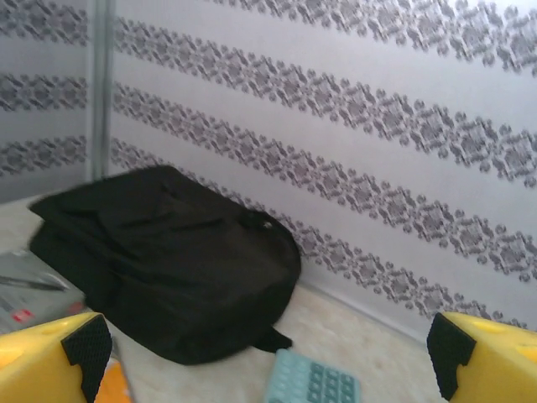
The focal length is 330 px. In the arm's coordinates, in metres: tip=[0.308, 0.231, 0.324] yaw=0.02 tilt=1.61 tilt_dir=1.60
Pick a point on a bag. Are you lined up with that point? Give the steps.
Bag: pixel (193, 272)
Spot straight below the gripper: below the image
Error right in the image ≈ -0.055 m
Error up in the image ≈ 0.290 m
Image right, in the arm's axes = (cos(yaw), sin(yaw)) = (cos(0.02), sin(0.02)) = (1.000, 0.020)
Image up, in the arm's axes = (-sin(yaw), cos(yaw)) = (-0.020, 1.000)
Move = error right * image right + error up * image up = -0.055 * (1.000, 0.020) + 0.290 * (-0.020, 1.000) = (-0.061, 0.289) m
Goal = tip + move = (0.308, 0.231) + (-0.061, 0.289) = (0.247, 0.520) m
Length of the move = sqrt((-0.061)^2 + 0.289^2) = 0.295 m
Lined up (within 0.02 m)? 0.295 >= 0.02, so no
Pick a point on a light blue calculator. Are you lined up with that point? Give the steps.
Light blue calculator: pixel (300, 379)
Spot straight below the gripper: below the image
Error right in the image ≈ 0.110 m
Error up in the image ≈ 0.229 m
Image right, in the arm's axes = (cos(yaw), sin(yaw)) = (cos(0.02), sin(0.02)) = (1.000, 0.020)
Image up, in the arm's axes = (-sin(yaw), cos(yaw)) = (-0.020, 1.000)
Move = error right * image right + error up * image up = 0.110 * (1.000, 0.020) + 0.229 * (-0.020, 1.000) = (0.105, 0.231) m
Goal = tip + move = (0.308, 0.231) + (0.105, 0.231) = (0.413, 0.462) m
Length of the move = sqrt(0.105^2 + 0.231^2) = 0.254 m
Lined up (within 0.02 m)? 0.254 >= 0.02, so no
